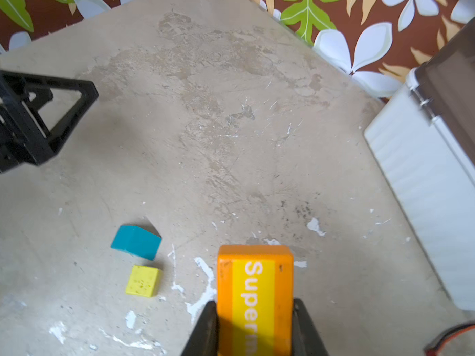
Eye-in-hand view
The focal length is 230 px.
A grasp on the yellow cube @ x=143, y=281 requires a jaw opening of about 3.3 cm.
Looking at the teal roof-shaped block @ x=135, y=241 and the orange-and-yellow lettered wood block @ x=255, y=280, what sits nearer the lens is the orange-and-yellow lettered wood block.
The camera sees the worktop @ x=207, y=121 at a depth of 40.1 cm.
